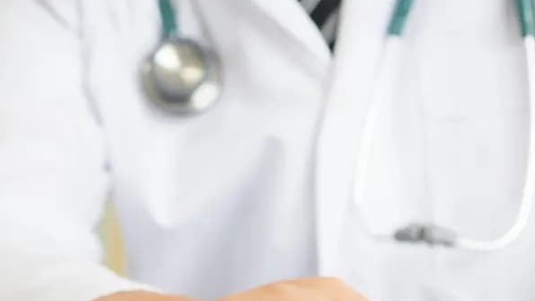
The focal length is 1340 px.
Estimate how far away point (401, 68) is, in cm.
74.2
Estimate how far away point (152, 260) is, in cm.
79.3
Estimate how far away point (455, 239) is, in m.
0.722
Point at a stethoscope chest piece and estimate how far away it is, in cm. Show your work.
Location: (183, 76)
Endpoints: (147, 57), (220, 97)
Size in pixels = sqrt((220 - 147)**2 + (97 - 57)**2) = 83 px
Actual size ~ 4.5 cm
Distance from the camera = focal length * actual size / size in pixels = 1340 * 4.5 / 83 = 72.7 cm
